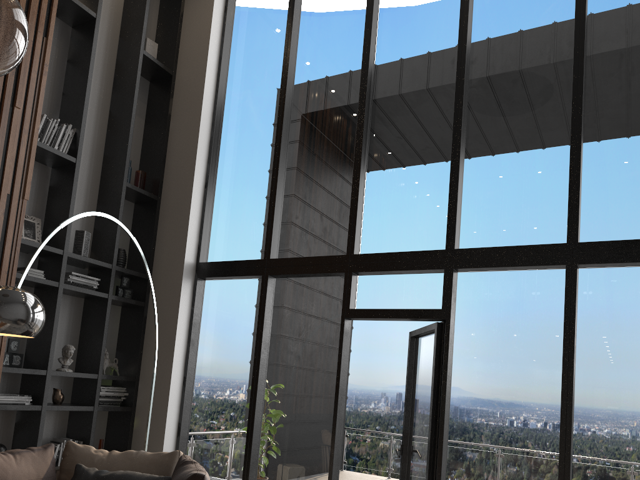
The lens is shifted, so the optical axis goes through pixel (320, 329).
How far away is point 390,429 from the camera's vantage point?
22492 mm

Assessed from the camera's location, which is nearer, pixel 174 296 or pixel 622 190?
pixel 622 190

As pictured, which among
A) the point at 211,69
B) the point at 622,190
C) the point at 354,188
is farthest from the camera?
the point at 211,69

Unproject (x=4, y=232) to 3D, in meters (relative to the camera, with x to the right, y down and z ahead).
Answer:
(-2.35, -0.72, 4.06)

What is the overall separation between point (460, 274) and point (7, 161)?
3.51 m

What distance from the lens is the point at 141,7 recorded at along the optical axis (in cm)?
541

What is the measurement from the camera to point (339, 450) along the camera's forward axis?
4.52 m

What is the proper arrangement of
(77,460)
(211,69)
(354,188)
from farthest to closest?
(211,69) → (354,188) → (77,460)

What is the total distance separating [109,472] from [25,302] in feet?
4.33

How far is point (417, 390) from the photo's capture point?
4.77 m

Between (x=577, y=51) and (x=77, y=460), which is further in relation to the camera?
(x=577, y=51)

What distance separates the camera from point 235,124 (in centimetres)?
560

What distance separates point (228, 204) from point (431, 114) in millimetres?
2148

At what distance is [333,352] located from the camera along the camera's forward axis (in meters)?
4.69

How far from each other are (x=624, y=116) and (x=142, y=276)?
14.1 feet

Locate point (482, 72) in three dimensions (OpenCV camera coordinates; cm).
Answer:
(130, -205, 438)

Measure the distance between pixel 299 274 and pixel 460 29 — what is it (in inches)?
93.7

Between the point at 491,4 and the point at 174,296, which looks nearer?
the point at 491,4

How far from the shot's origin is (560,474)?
3.61 metres

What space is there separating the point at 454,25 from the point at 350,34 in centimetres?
100

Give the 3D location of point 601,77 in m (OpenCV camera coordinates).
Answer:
(2.02, -1.80, 3.93)

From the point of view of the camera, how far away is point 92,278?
196 inches

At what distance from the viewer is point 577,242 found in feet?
12.3
